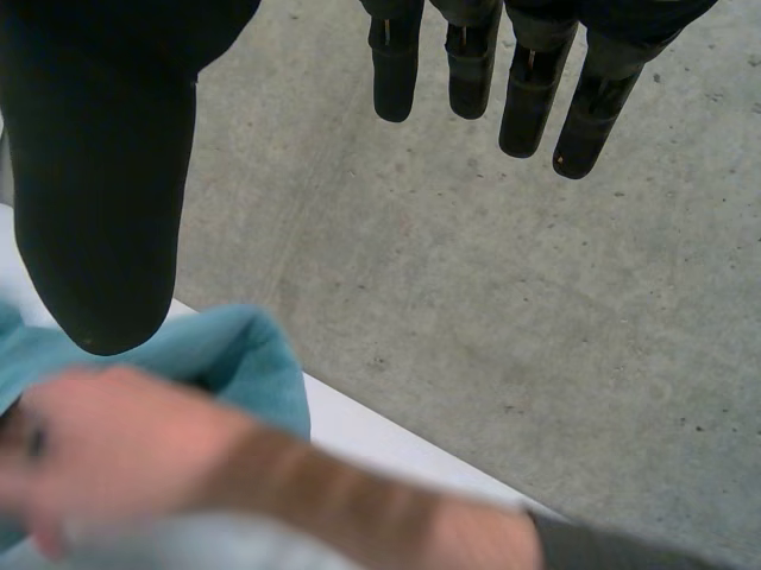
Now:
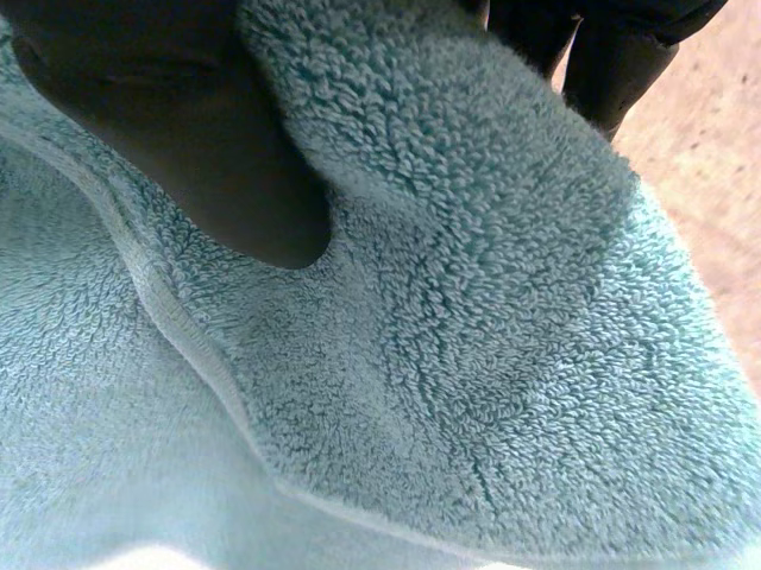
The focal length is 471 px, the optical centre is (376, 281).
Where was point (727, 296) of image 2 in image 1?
[587, 344]
